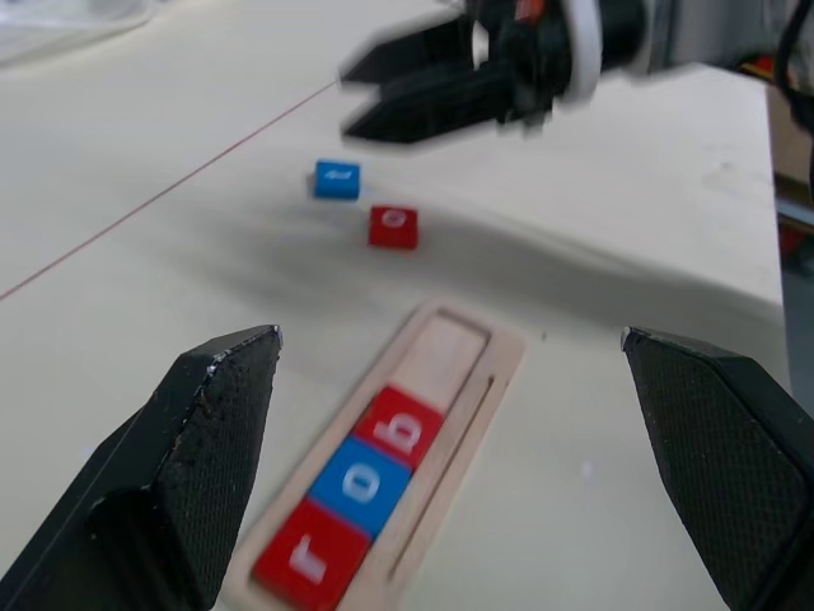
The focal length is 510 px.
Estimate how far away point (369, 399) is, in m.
0.231
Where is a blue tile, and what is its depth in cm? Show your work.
Pixel: (336, 180)
Endpoints: (316, 178), (359, 182)
Apparent size = √((359 − 316)² + (182 − 178)²) = 43 px
Actual size ≈ 2.8 cm
Depth = focal length × actual size / apparent size = 510 × 2.8 / 43 = 33.2 cm
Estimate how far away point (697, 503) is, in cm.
7.6
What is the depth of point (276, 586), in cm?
17.0
